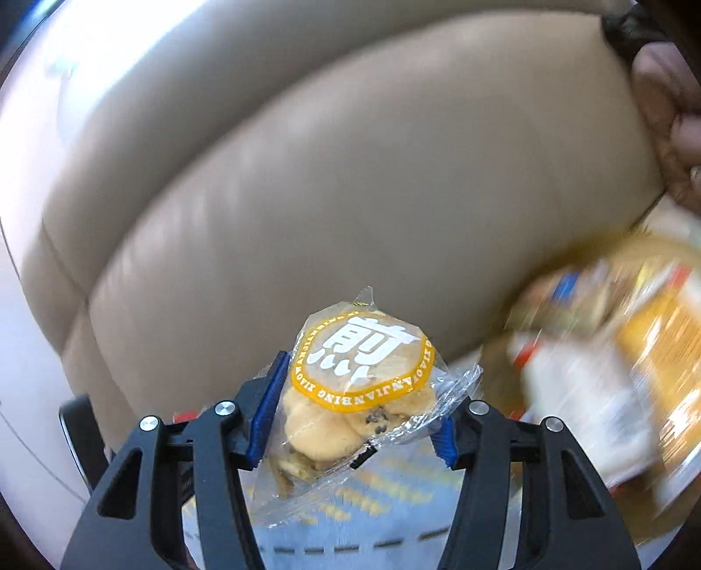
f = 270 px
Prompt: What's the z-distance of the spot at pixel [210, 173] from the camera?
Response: 9.8in

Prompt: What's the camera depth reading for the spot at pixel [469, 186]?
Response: 8.5in

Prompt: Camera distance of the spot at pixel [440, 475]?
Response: 6.7in

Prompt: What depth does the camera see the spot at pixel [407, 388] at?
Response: 2.9in

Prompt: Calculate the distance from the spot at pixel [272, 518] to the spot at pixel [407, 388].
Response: 3.4in

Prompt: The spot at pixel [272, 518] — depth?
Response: 3.3in

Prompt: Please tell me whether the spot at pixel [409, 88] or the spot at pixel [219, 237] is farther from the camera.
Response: The spot at pixel [219, 237]

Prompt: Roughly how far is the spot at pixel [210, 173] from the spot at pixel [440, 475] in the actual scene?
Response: 14.5in

